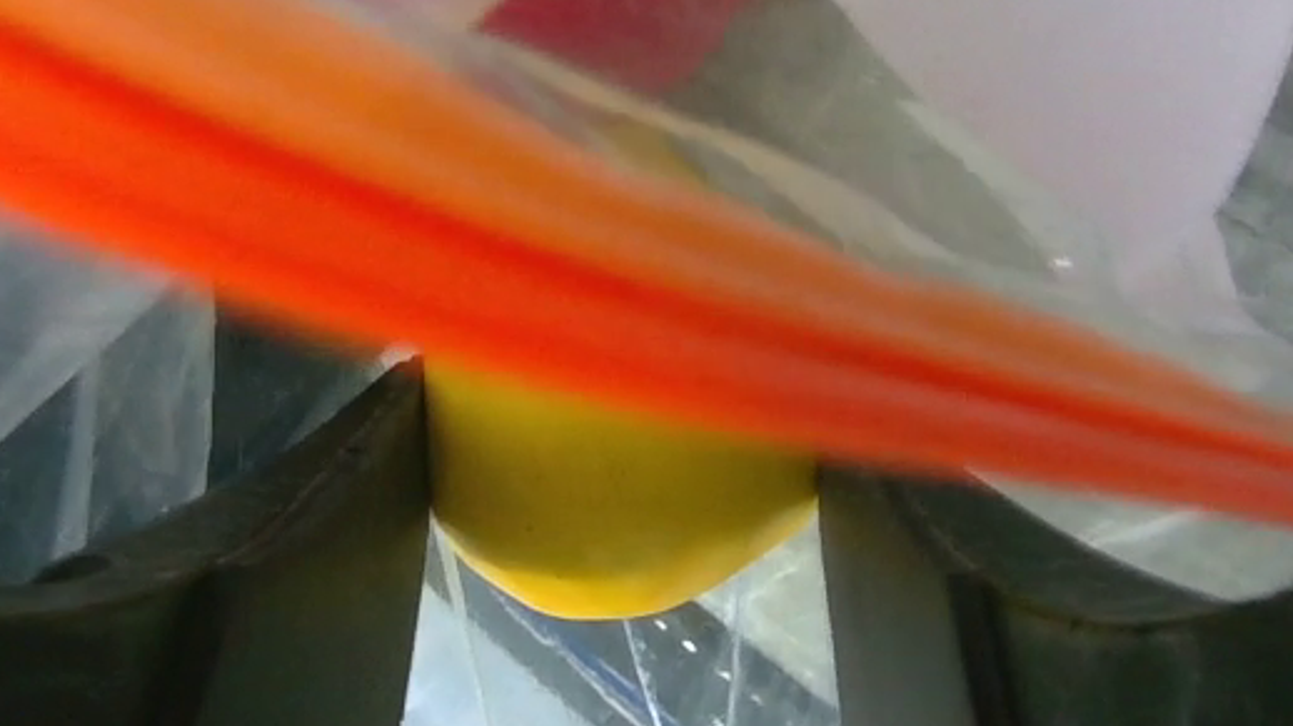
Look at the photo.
Figure out the length of the yellow fruit located at (x=597, y=510). Use cm.
=> 4.5 cm
how far away is the yellow fruit located at (x=597, y=510) from the camera in this shot
Use cm.
=> 12.5 cm
